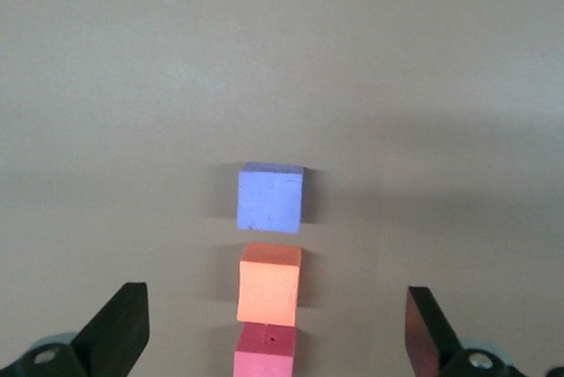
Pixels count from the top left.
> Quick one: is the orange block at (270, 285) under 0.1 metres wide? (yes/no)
yes
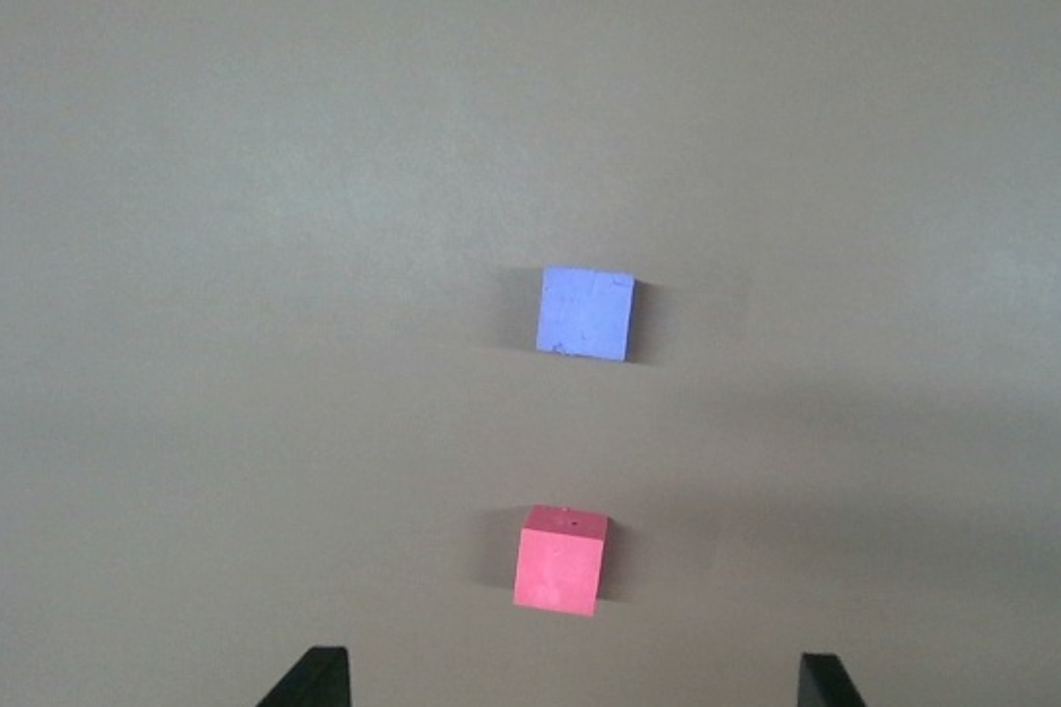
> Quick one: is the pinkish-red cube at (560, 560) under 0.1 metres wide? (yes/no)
yes
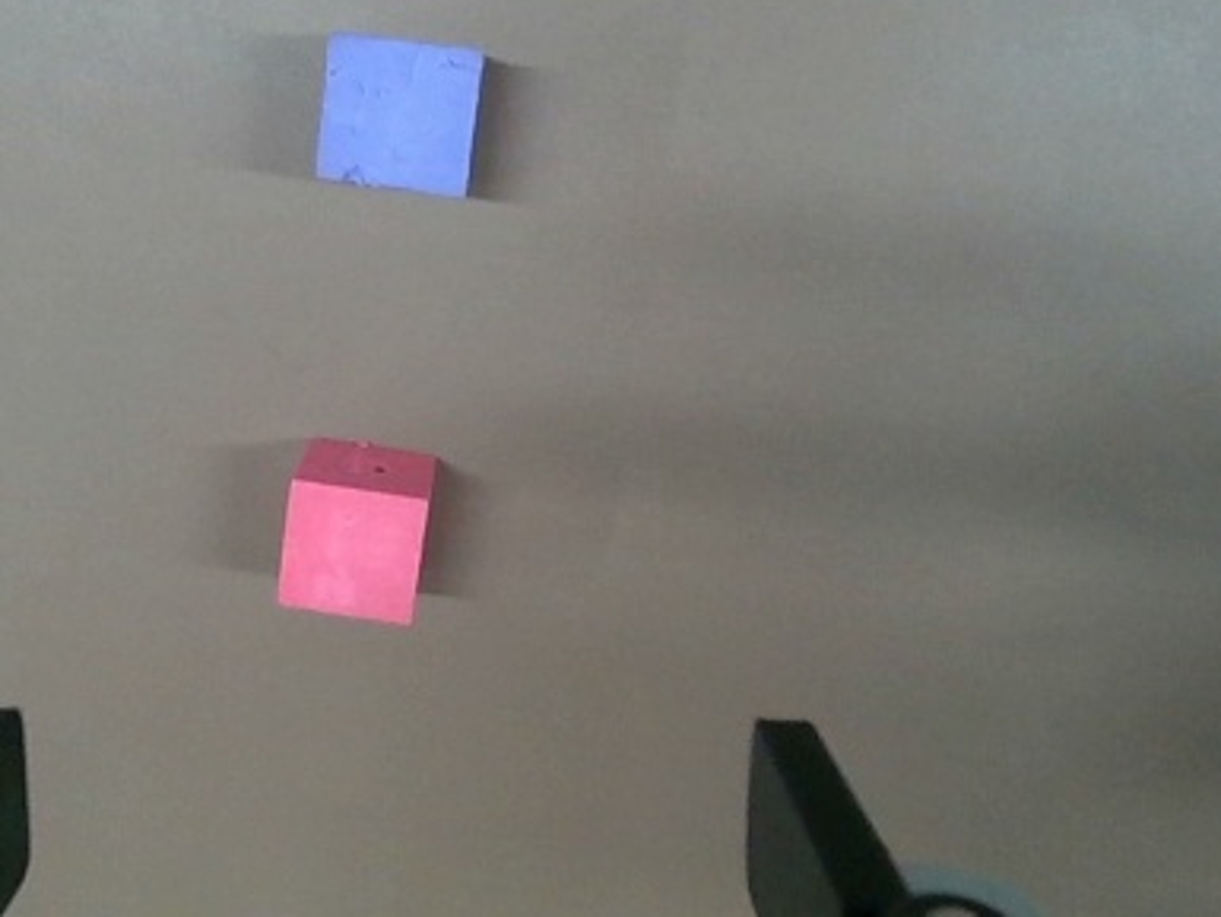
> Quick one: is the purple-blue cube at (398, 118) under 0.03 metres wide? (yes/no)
no
